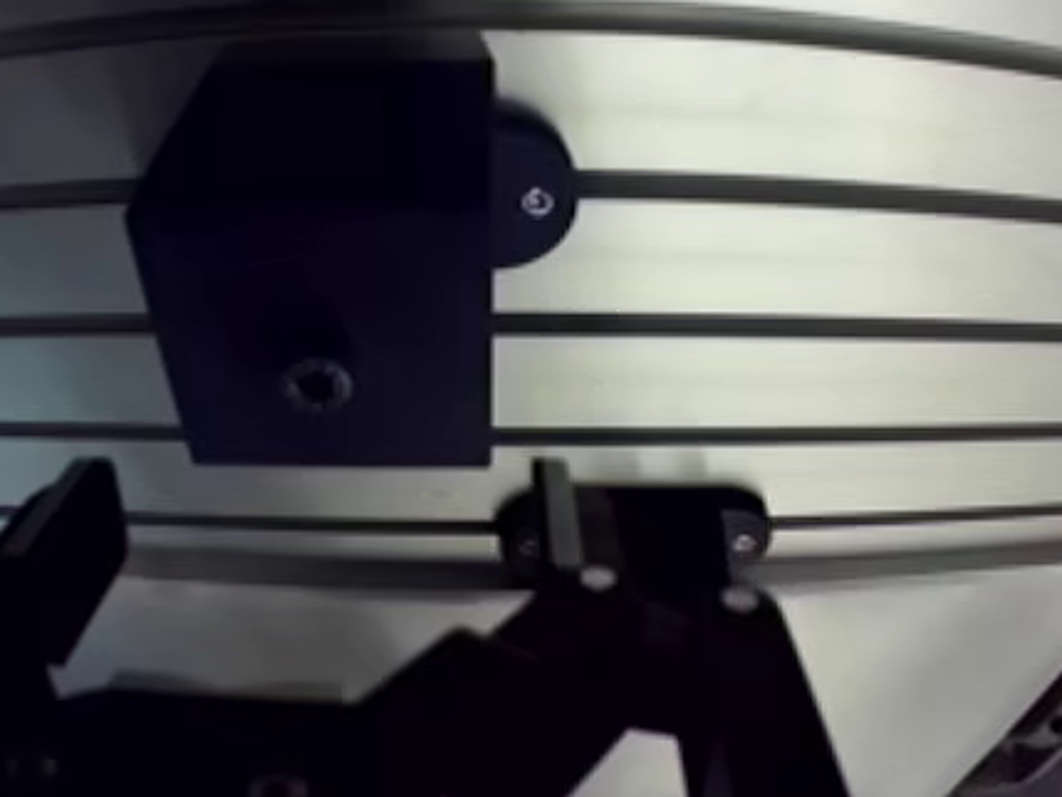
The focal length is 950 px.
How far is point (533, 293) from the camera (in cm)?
28.0
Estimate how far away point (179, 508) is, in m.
0.350
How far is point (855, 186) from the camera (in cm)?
25.8
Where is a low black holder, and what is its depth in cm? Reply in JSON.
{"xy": [352, 184], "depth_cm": 18.5}
